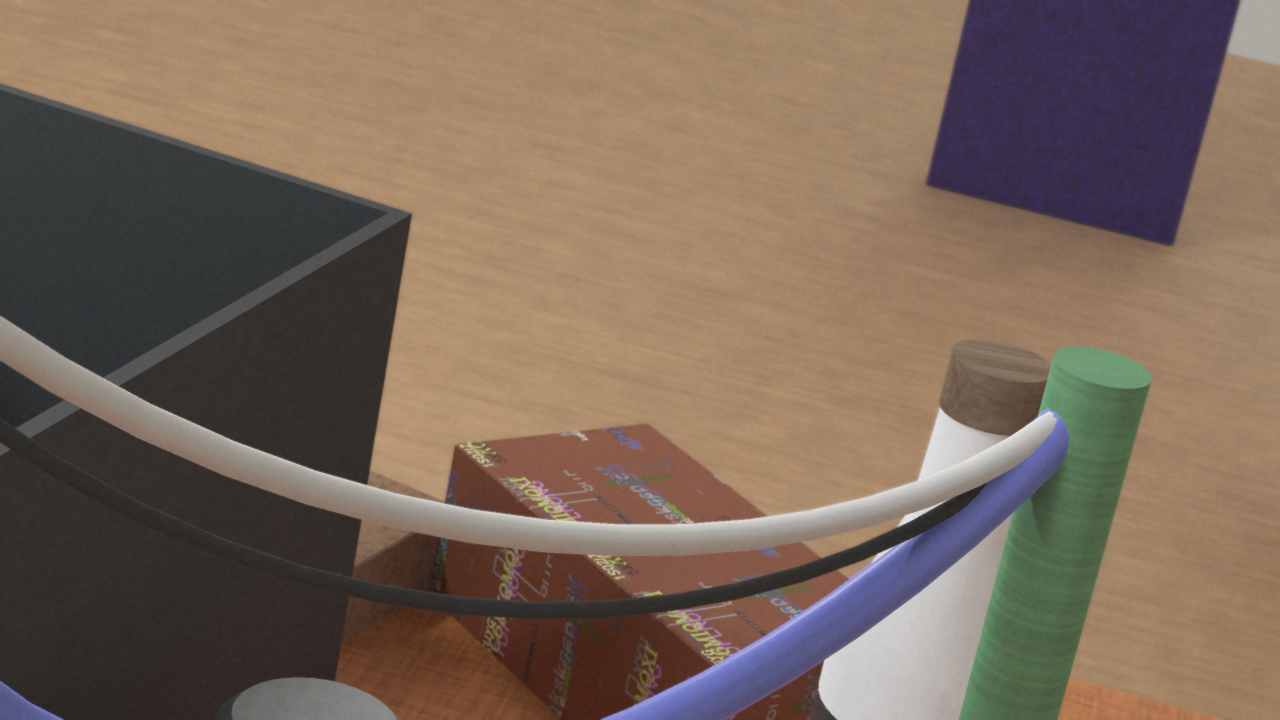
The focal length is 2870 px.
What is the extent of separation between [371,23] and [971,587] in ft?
12.354

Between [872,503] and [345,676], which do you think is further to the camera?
[345,676]

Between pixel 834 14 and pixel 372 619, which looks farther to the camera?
pixel 834 14

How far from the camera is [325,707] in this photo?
77.2 cm

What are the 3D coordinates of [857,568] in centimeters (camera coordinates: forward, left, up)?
(303.2, -22.9, -22.0)

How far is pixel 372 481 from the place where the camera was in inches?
44.79

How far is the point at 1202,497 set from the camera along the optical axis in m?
3.382

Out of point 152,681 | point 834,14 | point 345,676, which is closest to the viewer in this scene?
point 152,681

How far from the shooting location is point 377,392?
904 mm

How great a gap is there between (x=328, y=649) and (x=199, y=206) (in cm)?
15.0

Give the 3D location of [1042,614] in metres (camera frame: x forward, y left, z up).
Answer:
(0.612, -0.086, -0.054)

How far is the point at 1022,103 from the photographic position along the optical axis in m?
4.205

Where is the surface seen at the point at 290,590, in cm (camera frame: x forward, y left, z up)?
(88.5, 10.8, -7.1)

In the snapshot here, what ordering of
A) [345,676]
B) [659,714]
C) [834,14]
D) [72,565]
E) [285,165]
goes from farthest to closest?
[834,14], [285,165], [345,676], [72,565], [659,714]

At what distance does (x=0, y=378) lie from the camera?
953mm

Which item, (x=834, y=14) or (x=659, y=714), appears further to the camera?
(x=834, y=14)

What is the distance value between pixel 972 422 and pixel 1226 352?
3.111 m

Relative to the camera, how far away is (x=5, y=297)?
94.3cm

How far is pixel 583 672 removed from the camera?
1044 mm

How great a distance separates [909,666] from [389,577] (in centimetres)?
31.1

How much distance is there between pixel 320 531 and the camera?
2.933 feet

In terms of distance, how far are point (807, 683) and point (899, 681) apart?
17.2cm

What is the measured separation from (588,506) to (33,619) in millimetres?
375
